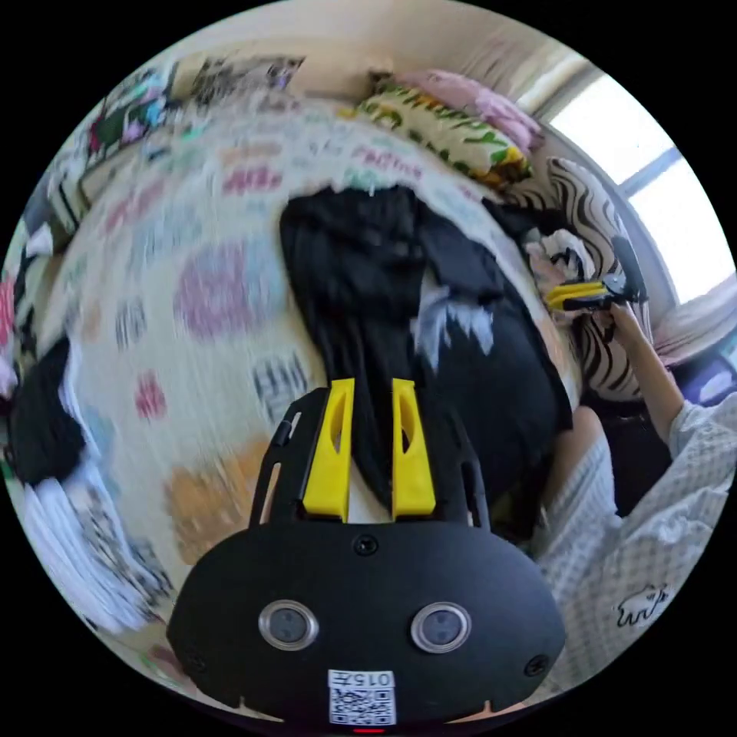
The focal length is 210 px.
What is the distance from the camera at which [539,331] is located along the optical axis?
39.8 cm

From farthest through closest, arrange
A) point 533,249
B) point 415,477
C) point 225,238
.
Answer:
point 533,249 > point 225,238 > point 415,477

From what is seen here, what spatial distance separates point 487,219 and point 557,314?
351mm

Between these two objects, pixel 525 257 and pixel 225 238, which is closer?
pixel 225 238

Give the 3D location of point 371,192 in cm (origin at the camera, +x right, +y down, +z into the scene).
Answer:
(-0.2, -35.8, 32.9)

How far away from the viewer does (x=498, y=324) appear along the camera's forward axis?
35.4 centimetres

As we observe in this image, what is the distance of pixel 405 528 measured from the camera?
1.91 inches

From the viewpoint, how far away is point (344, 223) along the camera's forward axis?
294 millimetres

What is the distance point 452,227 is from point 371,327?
0.34m

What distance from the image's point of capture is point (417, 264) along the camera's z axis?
298 millimetres

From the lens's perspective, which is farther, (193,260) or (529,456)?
(529,456)

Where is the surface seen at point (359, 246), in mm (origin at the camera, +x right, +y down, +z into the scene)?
(-20, -195, 289)

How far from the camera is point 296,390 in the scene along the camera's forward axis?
0.715 ft

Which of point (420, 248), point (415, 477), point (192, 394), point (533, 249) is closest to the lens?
point (415, 477)

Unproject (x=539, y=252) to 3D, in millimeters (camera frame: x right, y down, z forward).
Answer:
(499, -369, 466)

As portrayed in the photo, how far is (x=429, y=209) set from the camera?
14.50 inches

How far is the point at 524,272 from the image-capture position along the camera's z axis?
1.575 ft

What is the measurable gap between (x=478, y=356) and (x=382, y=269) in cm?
19.6

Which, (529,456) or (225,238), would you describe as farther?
(529,456)

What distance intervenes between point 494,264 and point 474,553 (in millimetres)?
497

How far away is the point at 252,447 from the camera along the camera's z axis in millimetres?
192

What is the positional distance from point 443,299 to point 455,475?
12.08 inches

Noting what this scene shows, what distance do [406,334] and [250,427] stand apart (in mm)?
213
